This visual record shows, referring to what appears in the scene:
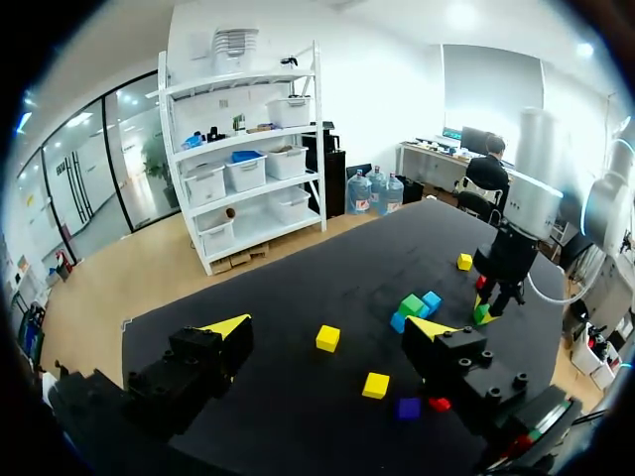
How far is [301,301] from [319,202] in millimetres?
1558

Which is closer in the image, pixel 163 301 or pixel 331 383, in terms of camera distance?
pixel 331 383

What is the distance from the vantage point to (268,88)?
146.4 cm

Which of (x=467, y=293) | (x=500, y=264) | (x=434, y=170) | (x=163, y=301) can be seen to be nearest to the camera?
(x=500, y=264)

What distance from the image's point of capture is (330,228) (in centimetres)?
204.7

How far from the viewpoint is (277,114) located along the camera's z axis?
51.88 inches

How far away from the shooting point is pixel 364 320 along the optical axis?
0.359 metres

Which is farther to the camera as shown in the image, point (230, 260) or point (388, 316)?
point (230, 260)

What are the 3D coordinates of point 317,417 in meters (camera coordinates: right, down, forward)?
(-0.014, 0.244, 0.214)

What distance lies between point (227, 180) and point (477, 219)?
1.572 m

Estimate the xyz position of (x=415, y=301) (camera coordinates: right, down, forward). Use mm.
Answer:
(146, 99, 315)

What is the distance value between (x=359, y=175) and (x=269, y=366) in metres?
2.145

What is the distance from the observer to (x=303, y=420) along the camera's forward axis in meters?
0.210

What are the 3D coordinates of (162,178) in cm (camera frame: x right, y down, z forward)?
(-242.2, -93.2, 225.9)

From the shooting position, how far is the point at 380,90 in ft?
6.667

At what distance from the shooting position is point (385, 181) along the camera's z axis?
2.123m

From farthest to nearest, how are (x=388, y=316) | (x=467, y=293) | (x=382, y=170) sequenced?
(x=382, y=170) > (x=467, y=293) > (x=388, y=316)

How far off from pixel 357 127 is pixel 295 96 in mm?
1131

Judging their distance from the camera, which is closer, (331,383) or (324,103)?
(331,383)

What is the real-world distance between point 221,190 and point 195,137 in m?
0.444

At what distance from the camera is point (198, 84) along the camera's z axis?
33.92 inches

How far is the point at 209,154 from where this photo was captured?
1483 millimetres

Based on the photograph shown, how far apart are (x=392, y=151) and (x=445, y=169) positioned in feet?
3.076
